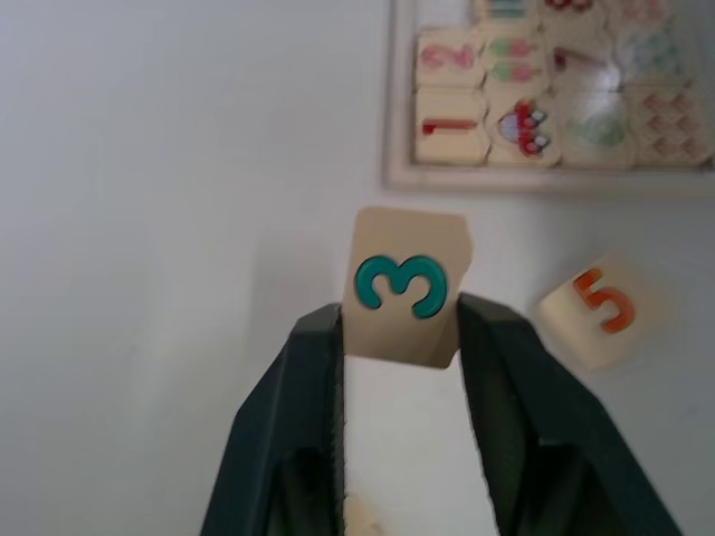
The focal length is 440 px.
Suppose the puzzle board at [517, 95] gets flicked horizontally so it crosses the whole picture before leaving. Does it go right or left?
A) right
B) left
B) left
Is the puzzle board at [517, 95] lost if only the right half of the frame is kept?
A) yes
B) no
B) no
